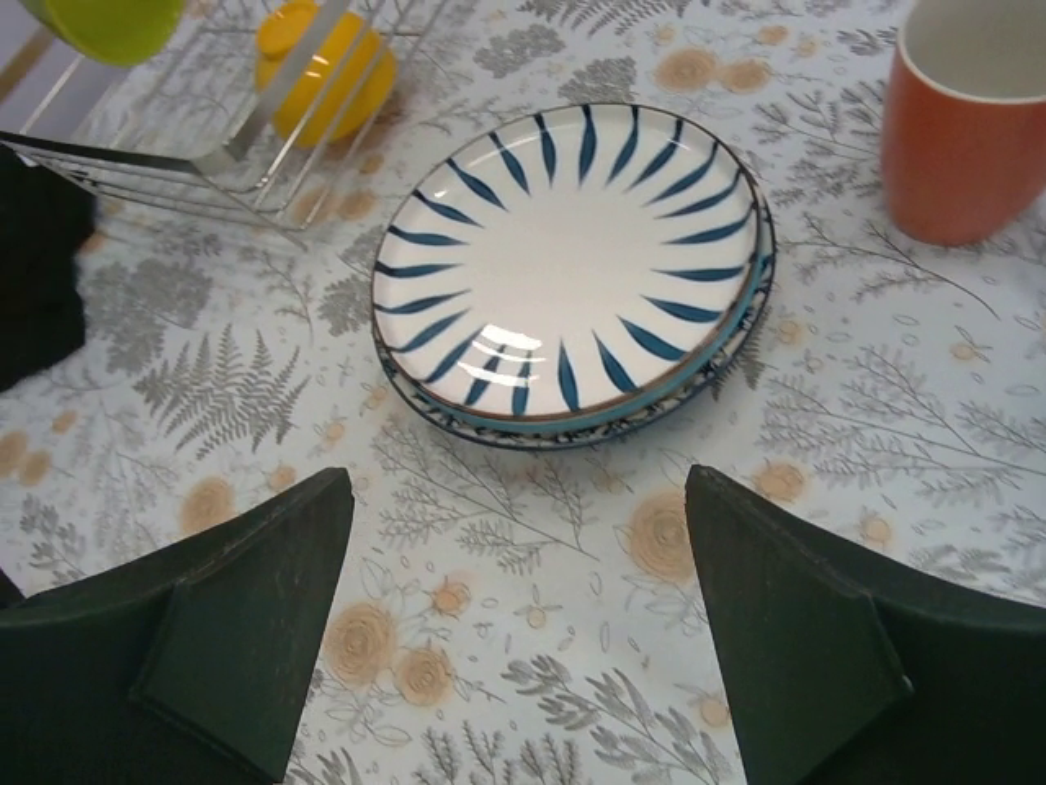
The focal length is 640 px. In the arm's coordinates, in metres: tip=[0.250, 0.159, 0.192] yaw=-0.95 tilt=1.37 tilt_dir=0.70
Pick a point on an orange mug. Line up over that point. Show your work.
Orange mug: at (965, 113)
Spot straight below the gripper: (646, 608)
Error right in the image ≈ 0.151 m
Error up in the image ≈ 0.158 m
Image right, in the arm's axes = (cos(yaw), sin(yaw)) = (cos(-0.95), sin(-0.95)) = (0.582, -0.813)
Image up, in the arm's axes = (-sin(yaw), cos(yaw)) = (0.813, 0.582)
Move = error right × image right + error up × image up = 0.151 × (0.582, -0.813) + 0.158 × (0.813, 0.582) = (0.216, -0.031) m
Target = tip + move = (0.250, 0.159) + (0.216, -0.031) = (0.466, 0.128) m
Distance to move = √(0.216² + (-0.031)²) = 0.218 m
Lined up already (within 0.02 m)? 0.218 ≥ 0.02, so no
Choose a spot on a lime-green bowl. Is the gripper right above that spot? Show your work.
Lime-green bowl: at (121, 33)
Spot straight below the gripper: (646, 608)
Error right in the image ≈ -0.228 m
Error up in the image ≈ 0.277 m
Image right, in the arm's axes = (cos(yaw), sin(yaw)) = (cos(-0.95), sin(-0.95)) = (0.582, -0.813)
Image up, in the arm's axes = (-sin(yaw), cos(yaw)) = (0.813, 0.582)
Move = error right × image right + error up × image up = -0.228 × (0.582, -0.813) + 0.277 × (0.813, 0.582) = (0.093, 0.347) m
Target = tip + move = (0.250, 0.159) + (0.093, 0.347) = (0.343, 0.506) m
Distance to move = √(0.093² + 0.347²) = 0.359 m
Lined up (within 0.02 m)? 0.359 ≥ 0.02, so no
